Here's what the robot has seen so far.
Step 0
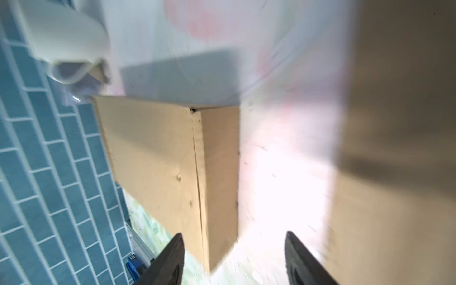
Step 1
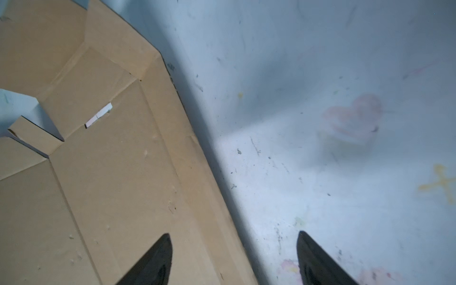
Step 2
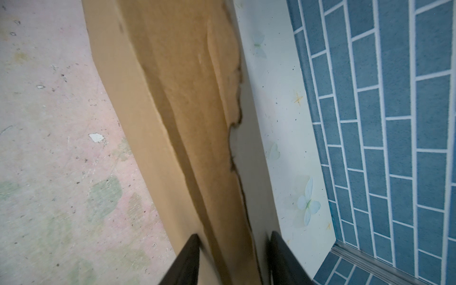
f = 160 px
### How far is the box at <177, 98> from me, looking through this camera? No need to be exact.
roughly 0.06 m

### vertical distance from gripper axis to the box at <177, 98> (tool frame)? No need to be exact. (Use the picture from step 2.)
up: 0.08 m

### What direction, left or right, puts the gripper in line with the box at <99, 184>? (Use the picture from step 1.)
left

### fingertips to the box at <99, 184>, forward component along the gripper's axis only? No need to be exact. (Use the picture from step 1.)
roughly 0.11 m

